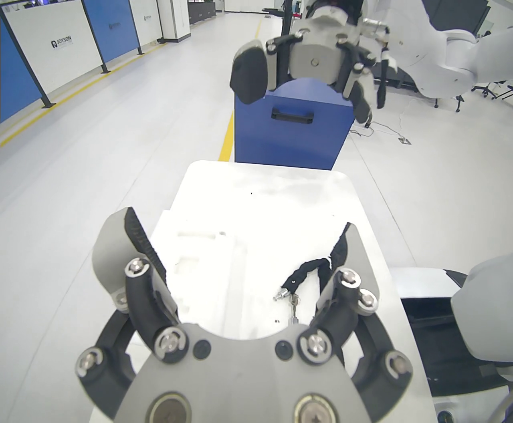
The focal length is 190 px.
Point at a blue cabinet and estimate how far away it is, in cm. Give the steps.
Location: (288, 132)
Edges: (234, 116), (350, 127)
Size in the image = sqrt((350 - 234)^2 + (127 - 116)^2) = 117 px
True size ≈ 40.5 cm
Depth = focal length * true size / size in the image = 190 * 40.5 / 117 = 65.8 cm
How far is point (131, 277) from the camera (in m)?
0.074
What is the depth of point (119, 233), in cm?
8.6
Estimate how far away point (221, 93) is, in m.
2.762
